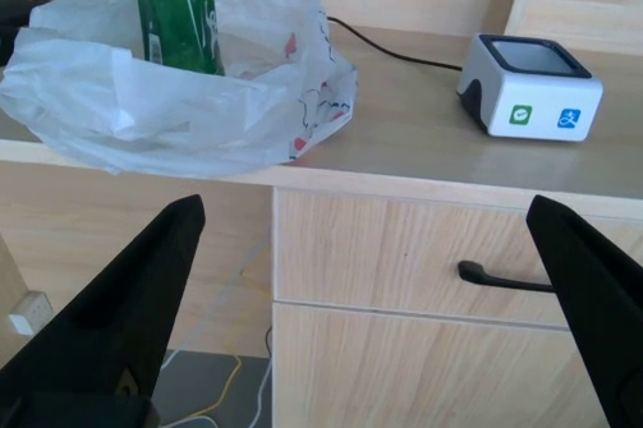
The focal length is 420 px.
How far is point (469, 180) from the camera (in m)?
0.317
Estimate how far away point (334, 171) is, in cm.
31.4
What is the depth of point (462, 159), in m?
0.338
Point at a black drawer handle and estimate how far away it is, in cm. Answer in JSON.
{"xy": [473, 274], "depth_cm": 36.3}
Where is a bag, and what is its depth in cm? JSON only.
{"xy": [129, 114], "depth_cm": 20.2}
